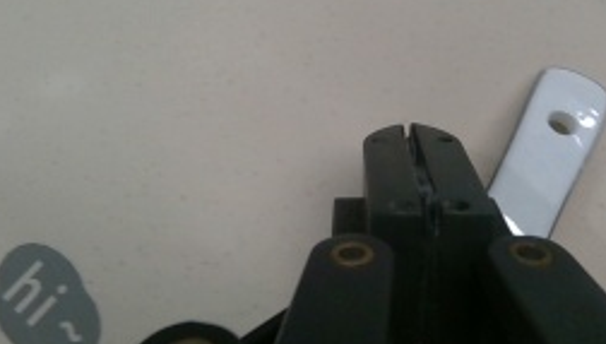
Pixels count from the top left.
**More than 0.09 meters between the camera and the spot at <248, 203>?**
yep

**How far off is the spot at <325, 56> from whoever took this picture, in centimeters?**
13.6 centimeters

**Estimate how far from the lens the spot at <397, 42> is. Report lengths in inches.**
5.3 inches

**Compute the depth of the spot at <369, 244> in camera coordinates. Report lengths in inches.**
2.9 inches

